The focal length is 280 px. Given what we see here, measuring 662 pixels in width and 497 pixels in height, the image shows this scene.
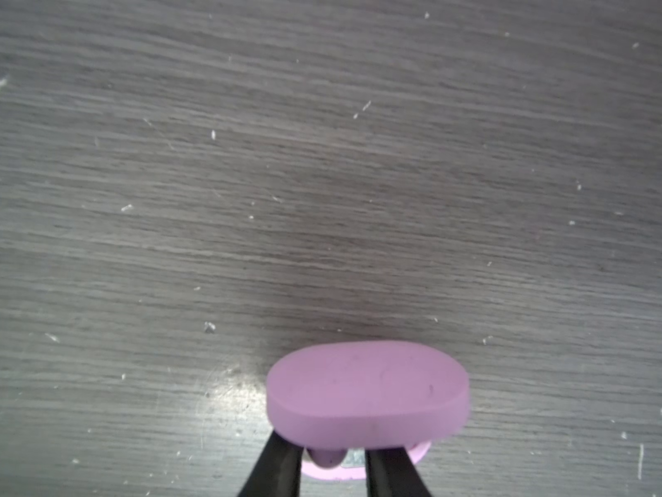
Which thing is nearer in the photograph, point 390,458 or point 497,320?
point 390,458

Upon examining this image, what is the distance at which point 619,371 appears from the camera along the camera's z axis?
0.398 feet

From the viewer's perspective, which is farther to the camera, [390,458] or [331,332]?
[331,332]

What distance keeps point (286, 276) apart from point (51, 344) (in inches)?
3.72

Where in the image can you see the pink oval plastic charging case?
(419, 456)

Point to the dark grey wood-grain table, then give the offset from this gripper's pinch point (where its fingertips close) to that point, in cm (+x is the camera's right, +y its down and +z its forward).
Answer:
(343, 172), offset (0.2, -7.9, 1.6)

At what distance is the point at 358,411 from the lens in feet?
0.22

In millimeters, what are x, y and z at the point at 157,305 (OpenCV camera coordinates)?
(-68, 21, 111)

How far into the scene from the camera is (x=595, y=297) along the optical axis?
0.388 feet

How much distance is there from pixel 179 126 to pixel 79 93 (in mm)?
37

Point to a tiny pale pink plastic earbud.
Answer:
(326, 460)

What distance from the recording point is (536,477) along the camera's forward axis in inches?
4.86

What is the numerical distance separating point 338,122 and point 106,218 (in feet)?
0.31

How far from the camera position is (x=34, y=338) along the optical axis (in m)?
0.11

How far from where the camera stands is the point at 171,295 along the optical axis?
111mm

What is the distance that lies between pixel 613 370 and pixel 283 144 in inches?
6.76

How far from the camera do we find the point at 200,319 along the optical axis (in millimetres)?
112

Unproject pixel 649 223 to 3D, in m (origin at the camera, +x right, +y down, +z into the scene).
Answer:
(0.139, -0.010, 0.117)

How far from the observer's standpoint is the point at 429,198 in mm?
112
